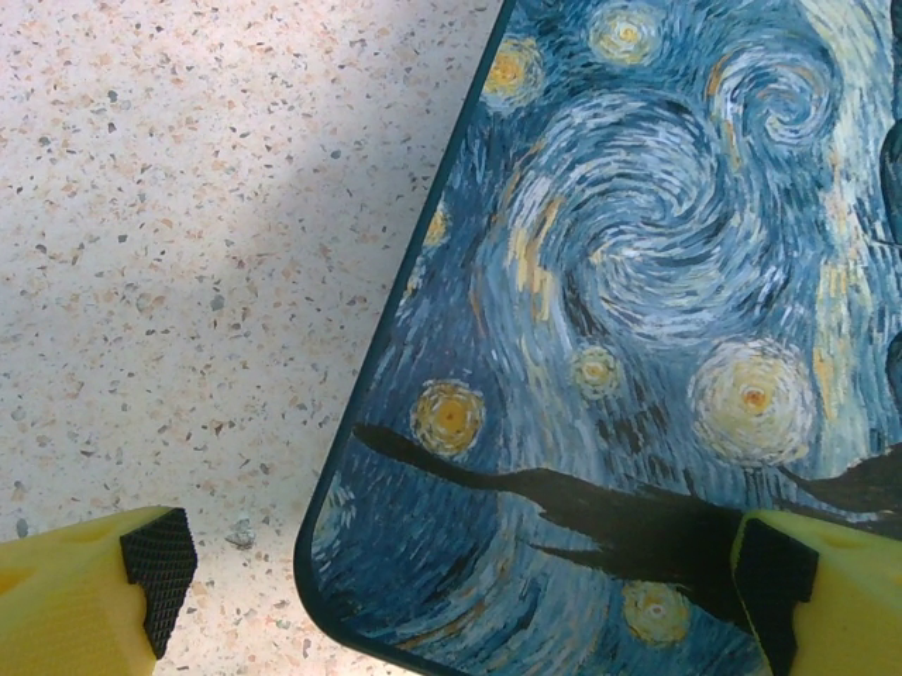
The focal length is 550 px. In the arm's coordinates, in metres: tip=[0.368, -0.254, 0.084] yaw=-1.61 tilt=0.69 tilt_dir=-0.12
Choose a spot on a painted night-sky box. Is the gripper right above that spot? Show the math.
Painted night-sky box: pixel (637, 344)
Going straight down, the gripper lands at: (458, 538)
Offset right in the image ~ 0.032 m
Offset up in the image ~ 0.033 m
Image right, in the arm's axes = (cos(yaw), sin(yaw)) = (cos(-1.61), sin(-1.61)) = (-0.039, -0.999)
Image up, in the arm's axes = (-sin(yaw), cos(yaw)) = (0.999, -0.039)
Move = offset right * image right + offset up * image up = 0.032 * (-0.039, -0.999) + 0.033 * (0.999, -0.039) = (0.032, -0.033) m
New position = tip + move = (0.368, -0.254) + (0.032, -0.033) = (0.400, -0.287) m
Length of the move = sqrt(0.032**2 + (-0.033)**2) = 0.046 m
Lined up (within 0.02 m)? 0.046 >= 0.02, so no
